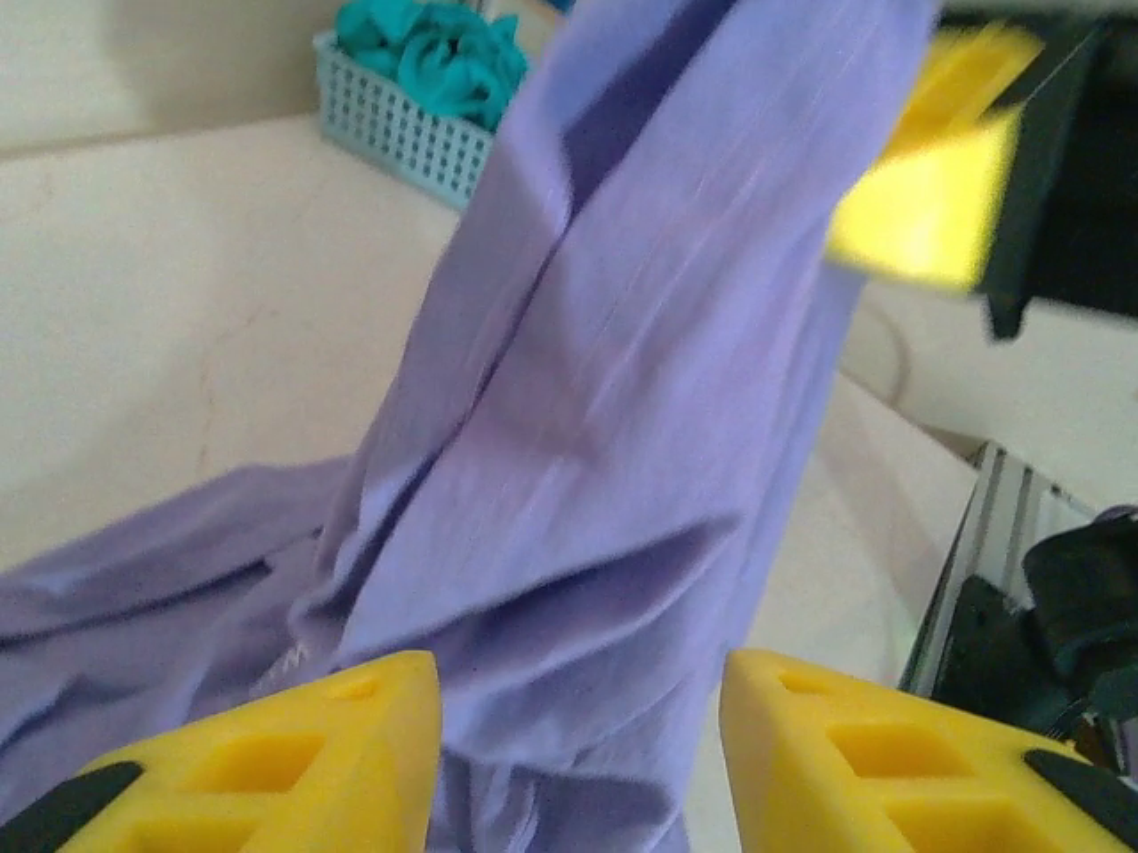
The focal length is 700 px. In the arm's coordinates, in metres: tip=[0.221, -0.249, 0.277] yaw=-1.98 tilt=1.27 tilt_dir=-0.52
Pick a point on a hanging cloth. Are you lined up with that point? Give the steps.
Hanging cloth: pixel (621, 445)
Spot straight below the gripper: below the image
Gap right in the image ~ 0.006 m
Gap up in the image ~ 0.044 m
Image right, in the arm's axes = (cos(yaw), sin(yaw)) = (cos(-1.98), sin(-1.98)) = (-0.398, -0.917)
Image up, in the arm's axes = (-sin(yaw), cos(yaw)) = (0.917, -0.398)
Move = gap right * image right + gap up * image up = 0.006 * (-0.398, -0.917) + 0.044 * (0.917, -0.398) = (0.038, -0.023) m
Target = tip + move = (0.221, -0.249) + (0.038, -0.023) = (0.259, -0.272) m
Distance to move = sqrt(0.038**2 + (-0.023)**2) = 0.044 m
Lined up (within 0.02 m)? 0.044 >= 0.02, so no
